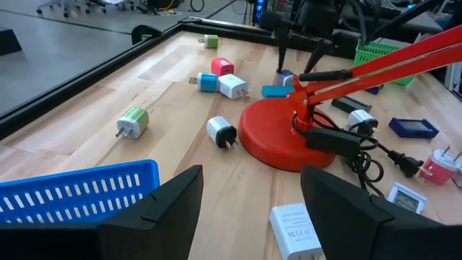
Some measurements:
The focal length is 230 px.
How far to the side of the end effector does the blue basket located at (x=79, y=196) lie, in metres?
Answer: 0.147 metres to the left.
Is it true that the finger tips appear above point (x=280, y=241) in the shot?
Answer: Yes.
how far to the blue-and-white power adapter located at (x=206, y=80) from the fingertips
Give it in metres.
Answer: About 0.340 metres.
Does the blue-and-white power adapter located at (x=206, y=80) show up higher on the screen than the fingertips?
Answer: Yes.
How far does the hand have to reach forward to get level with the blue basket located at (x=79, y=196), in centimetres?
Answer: About 7.8 centimetres.
